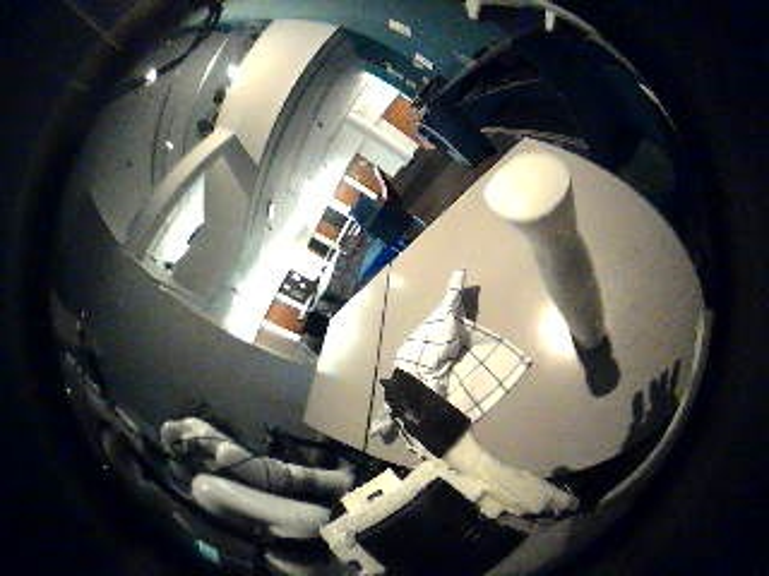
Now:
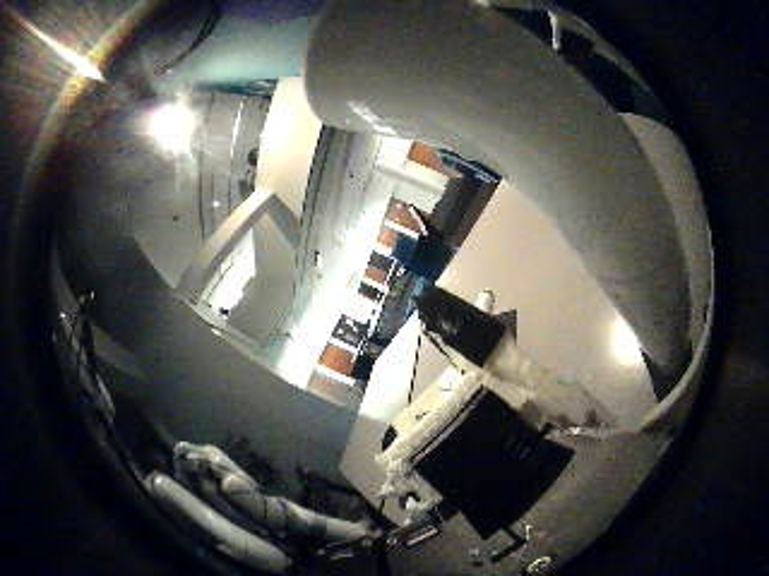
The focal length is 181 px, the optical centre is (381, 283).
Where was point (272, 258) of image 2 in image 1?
[223, 206]
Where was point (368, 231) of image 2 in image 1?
[327, 185]
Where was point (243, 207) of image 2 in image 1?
[199, 149]
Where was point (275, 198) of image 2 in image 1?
[234, 140]
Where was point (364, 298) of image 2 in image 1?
[313, 254]
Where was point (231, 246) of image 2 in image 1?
[181, 192]
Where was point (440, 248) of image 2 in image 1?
[399, 213]
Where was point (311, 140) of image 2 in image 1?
[287, 83]
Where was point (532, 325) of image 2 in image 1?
[491, 300]
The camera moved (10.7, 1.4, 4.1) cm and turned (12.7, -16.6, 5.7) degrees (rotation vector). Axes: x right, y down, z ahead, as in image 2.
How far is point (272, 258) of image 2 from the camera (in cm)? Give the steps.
In image 1: (223, 206)
Lens distortion: too large to triangulate
Depth ~ 396.5 cm
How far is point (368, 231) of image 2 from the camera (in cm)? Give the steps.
In image 1: (327, 185)
Lens distortion: too large to triangulate
Depth ~ 591.4 cm
